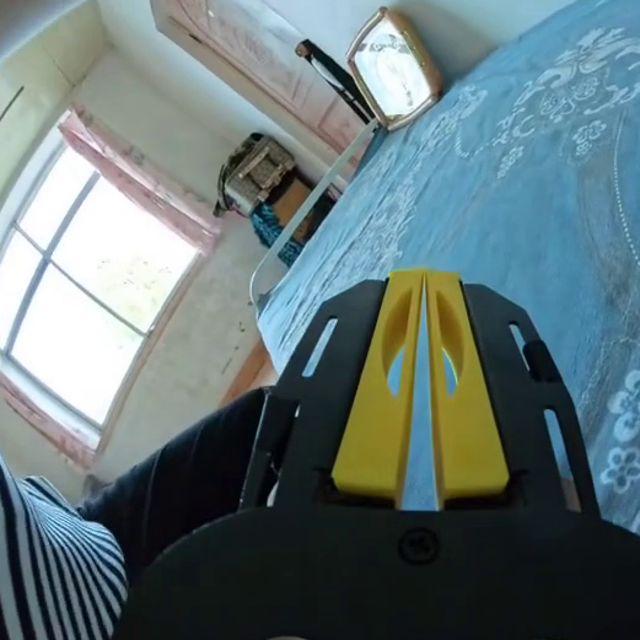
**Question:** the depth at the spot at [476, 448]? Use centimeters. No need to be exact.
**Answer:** 6 cm

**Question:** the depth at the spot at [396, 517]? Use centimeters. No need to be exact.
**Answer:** 5 cm

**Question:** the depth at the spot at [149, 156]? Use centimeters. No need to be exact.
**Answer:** 336 cm

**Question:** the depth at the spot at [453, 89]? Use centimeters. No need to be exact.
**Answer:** 85 cm

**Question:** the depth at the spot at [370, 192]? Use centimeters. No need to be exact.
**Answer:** 95 cm

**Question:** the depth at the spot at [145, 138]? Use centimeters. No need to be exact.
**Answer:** 331 cm

